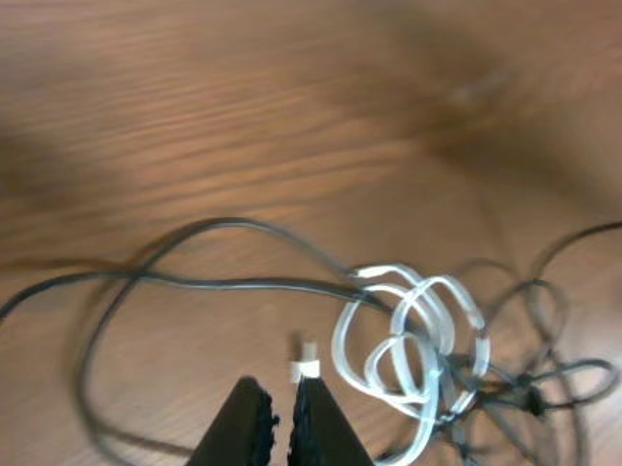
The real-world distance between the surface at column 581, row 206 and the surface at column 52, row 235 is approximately 18 inches.
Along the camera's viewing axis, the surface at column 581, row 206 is 19 inches out.
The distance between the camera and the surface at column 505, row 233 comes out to 16 inches.
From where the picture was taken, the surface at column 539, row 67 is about 20 inches away.
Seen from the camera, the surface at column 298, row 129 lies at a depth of 14 inches.
